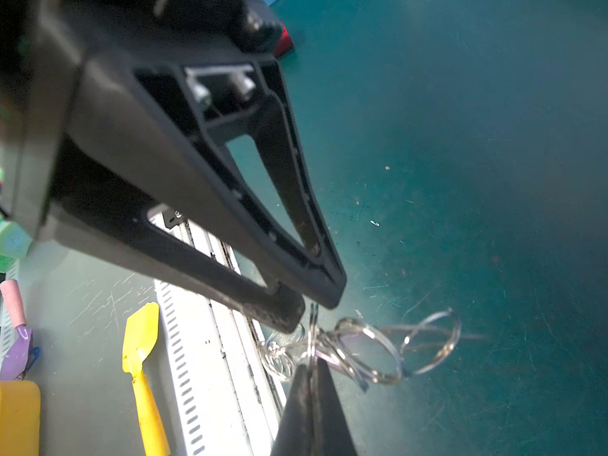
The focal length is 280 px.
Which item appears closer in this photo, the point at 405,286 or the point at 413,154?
the point at 405,286

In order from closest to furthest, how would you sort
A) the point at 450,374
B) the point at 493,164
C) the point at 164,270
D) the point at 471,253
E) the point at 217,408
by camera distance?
the point at 164,270, the point at 450,374, the point at 471,253, the point at 493,164, the point at 217,408

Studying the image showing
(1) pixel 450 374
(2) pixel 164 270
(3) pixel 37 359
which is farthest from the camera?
(3) pixel 37 359

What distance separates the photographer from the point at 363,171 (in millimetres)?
405

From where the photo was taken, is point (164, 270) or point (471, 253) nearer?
point (164, 270)

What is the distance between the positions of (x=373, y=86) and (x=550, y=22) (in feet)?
0.812

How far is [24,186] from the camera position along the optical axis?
0.229 feet

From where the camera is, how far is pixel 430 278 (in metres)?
0.330

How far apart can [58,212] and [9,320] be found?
755mm

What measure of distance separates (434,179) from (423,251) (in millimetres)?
91

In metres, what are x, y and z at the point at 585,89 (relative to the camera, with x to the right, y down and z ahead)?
(0.345, -0.158, 0.333)

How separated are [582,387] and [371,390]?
0.189m

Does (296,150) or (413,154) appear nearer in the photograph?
(296,150)

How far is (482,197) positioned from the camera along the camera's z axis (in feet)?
1.106

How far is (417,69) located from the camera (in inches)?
16.83

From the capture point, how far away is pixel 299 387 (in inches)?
3.28

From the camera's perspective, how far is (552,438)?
25.6 centimetres

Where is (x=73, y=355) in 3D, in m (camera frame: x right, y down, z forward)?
(-0.394, 0.203, 0.492)

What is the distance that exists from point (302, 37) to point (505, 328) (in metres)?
0.563

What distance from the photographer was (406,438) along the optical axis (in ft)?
0.962

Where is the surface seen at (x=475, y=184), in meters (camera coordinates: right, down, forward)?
(0.212, -0.051, 0.344)

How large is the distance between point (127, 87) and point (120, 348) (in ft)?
1.728

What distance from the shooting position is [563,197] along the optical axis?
30.7 cm
